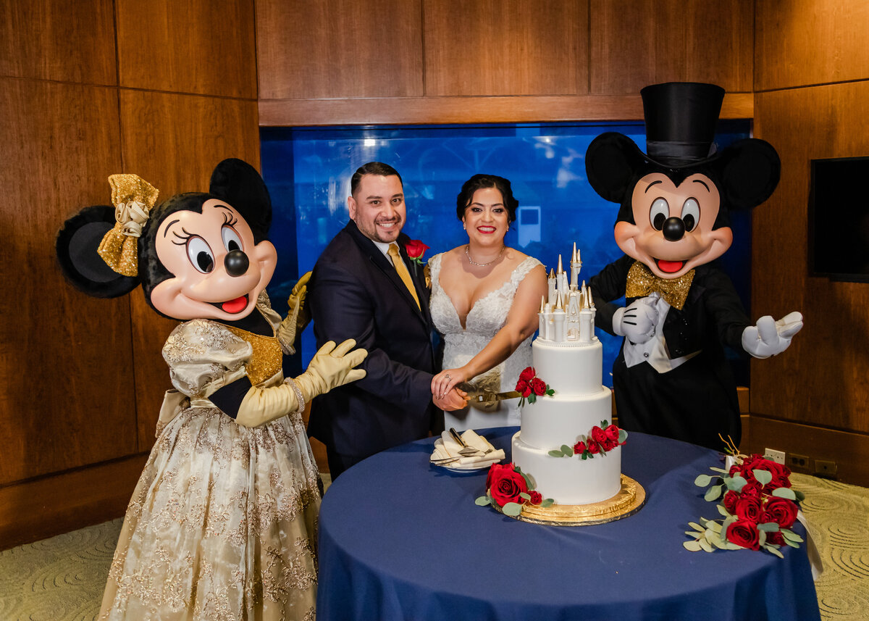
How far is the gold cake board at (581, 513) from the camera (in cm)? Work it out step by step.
Opposite edges: (521, 520), (639, 483)
Physical size: about 28.7 cm
Size in pixels = sqrt((639 - 521)^2 + (520 - 483)^2) = 124 px
Focal length: about 700 px
Depth = focal length * physical size / size in pixels = 700 * 28.7 / 124 = 162.0 cm
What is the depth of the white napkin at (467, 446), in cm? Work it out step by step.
Opposite edges: (434, 447), (505, 454)
Physical size: about 20.2 cm
Size in pixels = sqrt((505 - 434)^2 + (454 - 447)^2) = 71 px
Depth = focal length * physical size / size in pixels = 700 * 20.2 / 71 = 199.2 cm
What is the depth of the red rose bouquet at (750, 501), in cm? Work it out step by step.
Opposite edges: (683, 543), (800, 542)
Physical size: about 25.3 cm
Size in pixels = sqrt((800 - 683)^2 + (543 - 542)^2) = 117 px
Depth = focal length * physical size / size in pixels = 700 * 25.3 / 117 = 151.4 cm
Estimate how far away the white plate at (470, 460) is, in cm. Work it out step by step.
Opposite edges: (434, 446), (504, 458)
Physical size: about 19.9 cm
Size in pixels = sqrt((504 - 434)^2 + (458 - 446)^2) = 71 px
Depth = focal length * physical size / size in pixels = 700 * 19.9 / 71 = 196.2 cm
